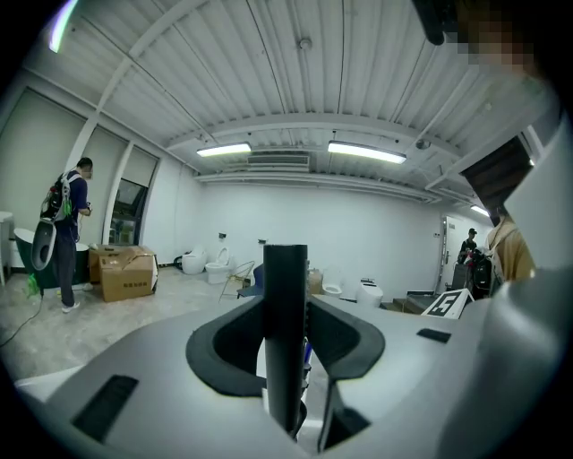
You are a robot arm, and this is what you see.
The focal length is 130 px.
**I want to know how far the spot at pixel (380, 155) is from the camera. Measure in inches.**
58.0 inches

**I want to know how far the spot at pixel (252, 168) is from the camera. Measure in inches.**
108.3 inches

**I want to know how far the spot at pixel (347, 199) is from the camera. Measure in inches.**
110.5 inches

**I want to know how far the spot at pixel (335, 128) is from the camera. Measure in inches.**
56.9 inches

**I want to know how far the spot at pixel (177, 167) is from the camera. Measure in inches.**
106.8 inches

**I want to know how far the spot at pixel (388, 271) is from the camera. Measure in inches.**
96.3 inches

